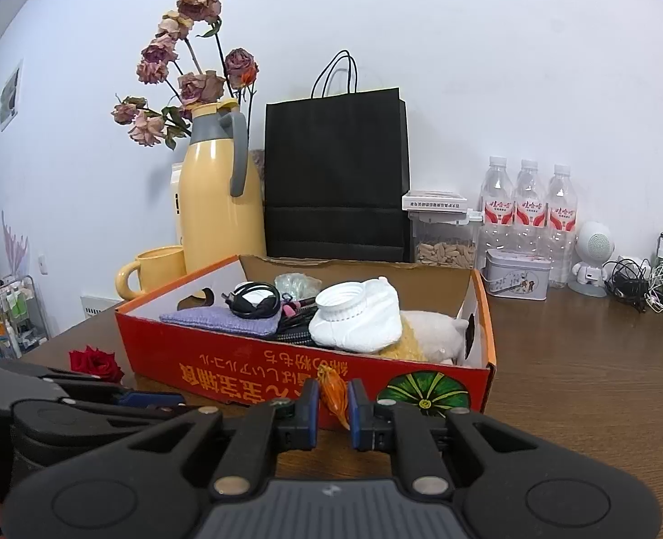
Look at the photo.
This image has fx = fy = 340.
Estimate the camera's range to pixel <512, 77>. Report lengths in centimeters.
Approximately 50.1 centimeters.

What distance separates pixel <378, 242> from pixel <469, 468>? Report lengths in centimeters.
About 50.0 centimeters, straight-line.

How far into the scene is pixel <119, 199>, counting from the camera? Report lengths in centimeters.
It's roughly 87.9 centimeters from the lens.

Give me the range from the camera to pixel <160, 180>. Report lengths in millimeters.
Roughly 809 millimeters.

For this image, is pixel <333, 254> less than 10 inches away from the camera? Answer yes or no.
No.

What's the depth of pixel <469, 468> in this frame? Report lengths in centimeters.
Estimated at 6.2 centimeters.

